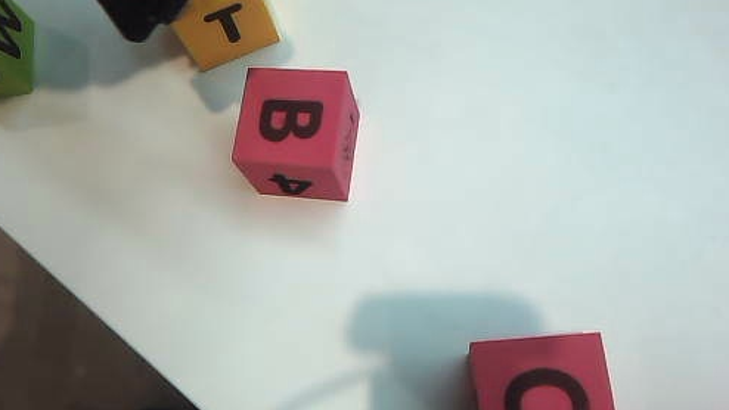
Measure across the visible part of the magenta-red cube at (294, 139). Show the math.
Real size ≈ 6.4 cm
Endpoints: (290, 194), (301, 69)
Size in pixels = sqrt((301 - 290)^2 + (194 - 69)^2) = 125 px
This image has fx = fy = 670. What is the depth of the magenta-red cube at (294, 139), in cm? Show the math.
Depth = focal length * real size / size in pixels = 670 * 6.4 / 125 = 34.3 cm
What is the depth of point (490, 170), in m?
0.347
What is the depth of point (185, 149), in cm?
39.0
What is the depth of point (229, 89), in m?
0.393
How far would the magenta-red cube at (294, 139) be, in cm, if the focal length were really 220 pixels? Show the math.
Depth = focal length * real size / size in pixels = 220 * 6.4 / 125 = 11.3 cm
